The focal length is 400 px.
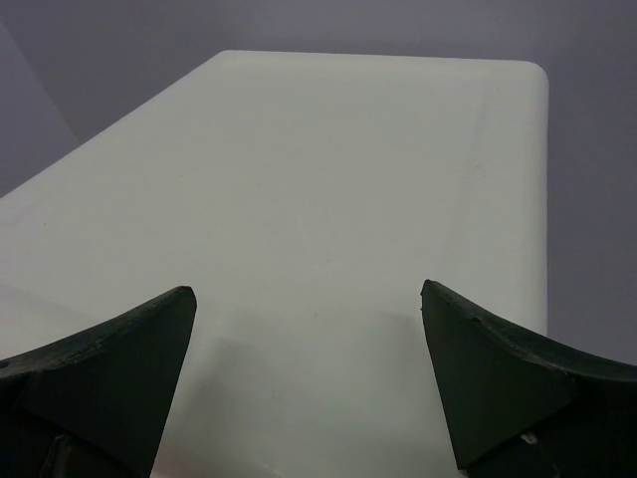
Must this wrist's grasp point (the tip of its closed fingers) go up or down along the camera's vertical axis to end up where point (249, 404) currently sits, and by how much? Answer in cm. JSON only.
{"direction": "down", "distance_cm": 4.0}

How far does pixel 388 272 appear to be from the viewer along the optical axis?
177mm

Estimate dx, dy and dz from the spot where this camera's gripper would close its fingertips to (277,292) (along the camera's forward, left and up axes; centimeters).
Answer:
(2.6, 1.4, -0.3)

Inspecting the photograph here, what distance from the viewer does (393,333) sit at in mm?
157

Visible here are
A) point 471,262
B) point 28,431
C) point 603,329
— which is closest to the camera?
point 28,431

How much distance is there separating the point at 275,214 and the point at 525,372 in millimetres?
155

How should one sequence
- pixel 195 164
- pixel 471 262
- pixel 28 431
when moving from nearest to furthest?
pixel 28 431
pixel 471 262
pixel 195 164

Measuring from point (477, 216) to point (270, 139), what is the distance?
0.466 feet

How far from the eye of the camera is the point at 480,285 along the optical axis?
167mm

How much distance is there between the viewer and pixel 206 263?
0.623 ft

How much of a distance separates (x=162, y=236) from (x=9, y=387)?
14.9cm

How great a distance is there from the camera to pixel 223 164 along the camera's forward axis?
9.73 inches

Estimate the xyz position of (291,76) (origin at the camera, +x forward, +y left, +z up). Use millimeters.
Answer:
(331, 25, 140)

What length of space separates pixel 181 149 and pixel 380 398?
207 millimetres

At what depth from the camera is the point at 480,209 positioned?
0.198 metres

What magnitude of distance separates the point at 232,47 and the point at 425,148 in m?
0.313

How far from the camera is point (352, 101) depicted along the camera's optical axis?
11.37 inches

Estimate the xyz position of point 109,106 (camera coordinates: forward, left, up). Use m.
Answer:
(0.613, 0.331, 0.214)

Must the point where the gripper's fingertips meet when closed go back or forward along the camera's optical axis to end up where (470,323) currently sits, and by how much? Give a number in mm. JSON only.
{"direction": "back", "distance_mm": 49}

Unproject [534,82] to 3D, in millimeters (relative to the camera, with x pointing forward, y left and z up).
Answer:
(285, -157, 117)

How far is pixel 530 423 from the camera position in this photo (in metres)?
0.071

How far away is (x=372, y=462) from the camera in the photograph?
0.125 metres

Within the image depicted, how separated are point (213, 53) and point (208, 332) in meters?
0.406

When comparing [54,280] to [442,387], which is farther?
[54,280]

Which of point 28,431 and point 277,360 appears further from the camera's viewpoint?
point 277,360

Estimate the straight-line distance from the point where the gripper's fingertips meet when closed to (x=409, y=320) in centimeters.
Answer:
4.5

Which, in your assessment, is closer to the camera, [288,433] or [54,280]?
[288,433]
